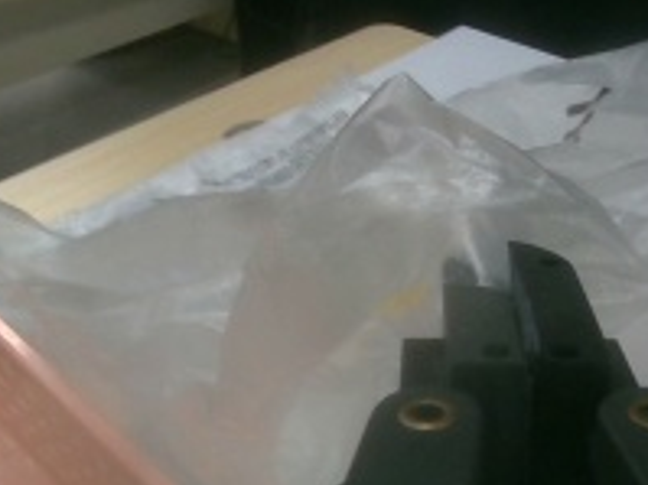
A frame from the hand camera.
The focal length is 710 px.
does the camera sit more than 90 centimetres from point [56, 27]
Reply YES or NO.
YES
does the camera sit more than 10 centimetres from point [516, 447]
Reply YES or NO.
NO
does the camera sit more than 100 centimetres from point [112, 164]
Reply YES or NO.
NO
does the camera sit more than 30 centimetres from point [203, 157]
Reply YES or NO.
YES
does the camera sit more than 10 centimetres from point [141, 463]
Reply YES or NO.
YES
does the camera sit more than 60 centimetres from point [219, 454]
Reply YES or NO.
NO
